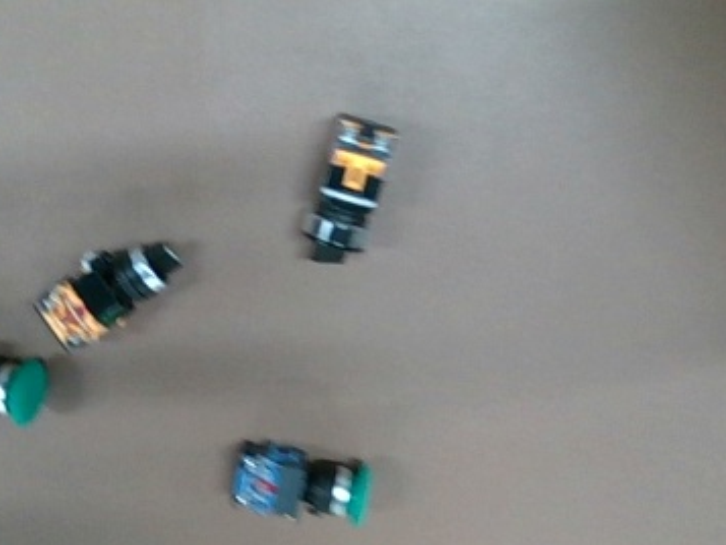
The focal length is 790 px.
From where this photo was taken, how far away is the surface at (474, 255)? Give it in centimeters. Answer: 45 cm
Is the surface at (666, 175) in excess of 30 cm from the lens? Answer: Yep
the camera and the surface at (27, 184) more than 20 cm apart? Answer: Yep
